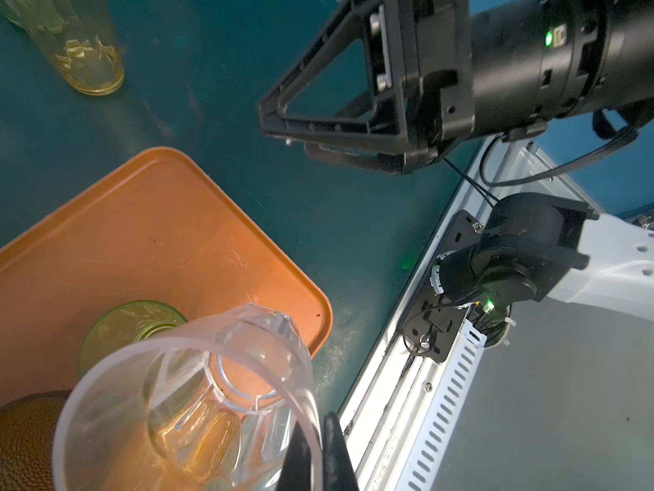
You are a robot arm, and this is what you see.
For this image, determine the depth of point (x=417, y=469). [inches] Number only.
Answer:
11.3
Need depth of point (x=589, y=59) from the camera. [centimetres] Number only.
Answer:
13.6
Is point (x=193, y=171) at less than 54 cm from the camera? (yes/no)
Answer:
yes
